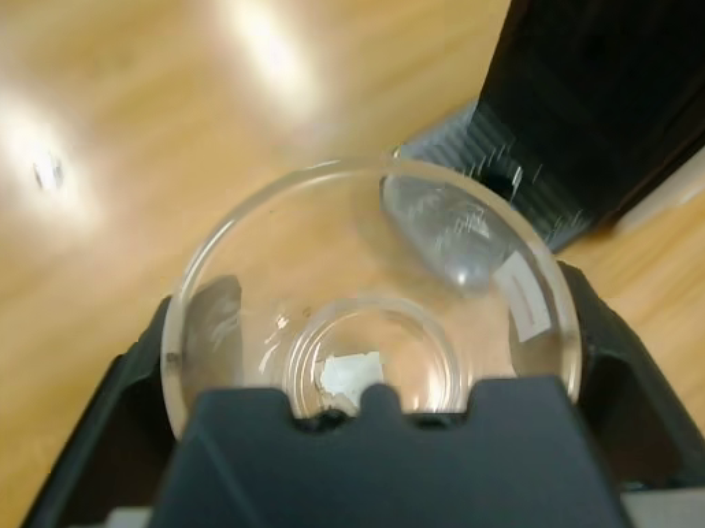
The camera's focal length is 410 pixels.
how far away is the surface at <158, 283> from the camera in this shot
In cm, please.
I'd say 20 cm.
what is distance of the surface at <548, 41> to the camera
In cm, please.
I'd say 16 cm.
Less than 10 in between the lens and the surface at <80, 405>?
Yes
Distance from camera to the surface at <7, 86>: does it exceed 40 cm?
No
